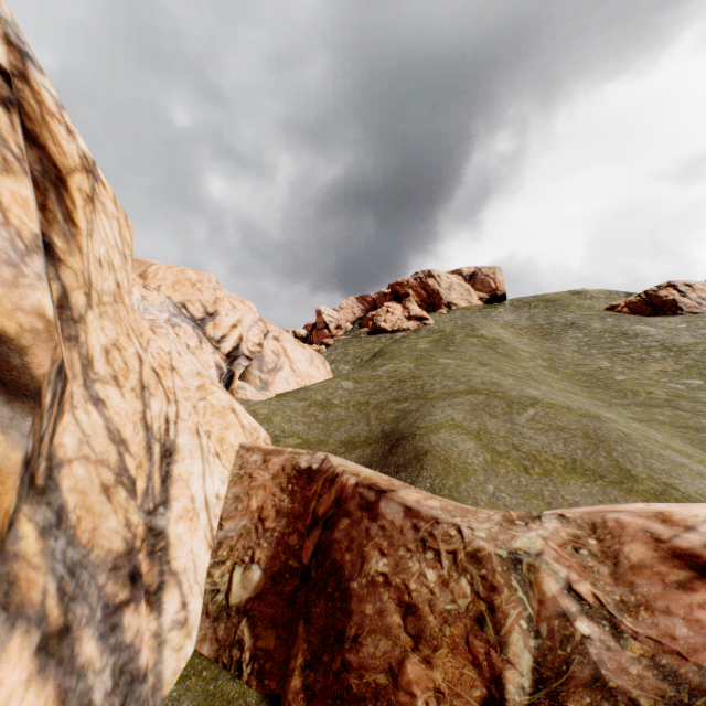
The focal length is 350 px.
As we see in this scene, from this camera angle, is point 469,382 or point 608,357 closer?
point 469,382

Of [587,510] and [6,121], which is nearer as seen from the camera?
[6,121]

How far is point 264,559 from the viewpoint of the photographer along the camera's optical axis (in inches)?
289

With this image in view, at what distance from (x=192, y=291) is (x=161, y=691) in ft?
49.7

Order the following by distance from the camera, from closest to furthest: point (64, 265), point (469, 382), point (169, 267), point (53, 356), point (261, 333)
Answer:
point (53, 356) < point (64, 265) < point (469, 382) < point (169, 267) < point (261, 333)

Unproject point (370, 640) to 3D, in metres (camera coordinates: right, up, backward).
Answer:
(0.23, -3.90, -4.79)

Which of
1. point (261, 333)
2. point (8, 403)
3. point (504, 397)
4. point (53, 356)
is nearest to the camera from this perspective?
point (8, 403)

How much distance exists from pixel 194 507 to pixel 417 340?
27.6m

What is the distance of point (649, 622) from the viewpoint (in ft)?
13.1

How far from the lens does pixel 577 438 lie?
9.82 m

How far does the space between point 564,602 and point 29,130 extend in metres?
9.26

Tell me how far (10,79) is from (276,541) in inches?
332

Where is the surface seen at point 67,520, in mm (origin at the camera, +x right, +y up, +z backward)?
(-3050, -1787, -3775)

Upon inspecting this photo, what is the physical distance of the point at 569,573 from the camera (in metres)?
4.72

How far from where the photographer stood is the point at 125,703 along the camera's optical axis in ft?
12.1

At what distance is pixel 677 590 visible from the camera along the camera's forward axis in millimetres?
4102

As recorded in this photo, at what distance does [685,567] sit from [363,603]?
13.5 feet

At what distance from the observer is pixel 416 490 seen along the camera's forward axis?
689cm

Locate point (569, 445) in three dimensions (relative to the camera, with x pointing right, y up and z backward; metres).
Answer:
(5.90, -2.51, -9.61)

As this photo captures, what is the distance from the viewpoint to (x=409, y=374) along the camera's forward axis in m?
19.4

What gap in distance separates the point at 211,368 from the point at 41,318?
12832 millimetres

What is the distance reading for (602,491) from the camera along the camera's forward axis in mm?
7836

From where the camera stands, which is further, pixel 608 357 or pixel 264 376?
pixel 608 357
